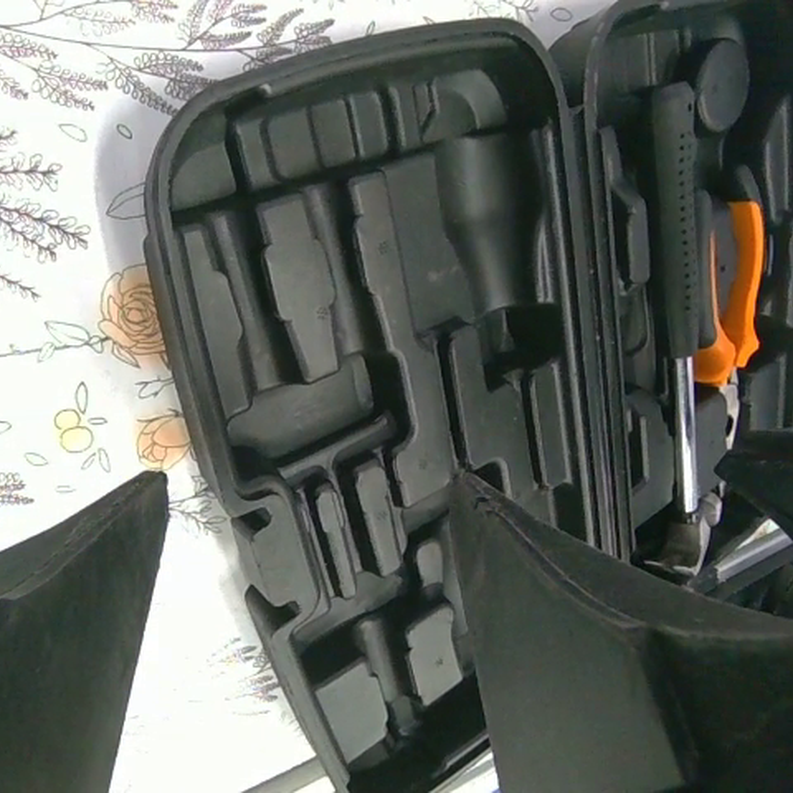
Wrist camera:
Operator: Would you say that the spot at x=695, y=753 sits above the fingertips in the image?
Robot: No
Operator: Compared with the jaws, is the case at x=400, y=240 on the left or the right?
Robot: Right
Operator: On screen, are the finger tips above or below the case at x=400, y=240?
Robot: Below
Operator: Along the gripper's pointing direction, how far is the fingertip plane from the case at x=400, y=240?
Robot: 3.3 in
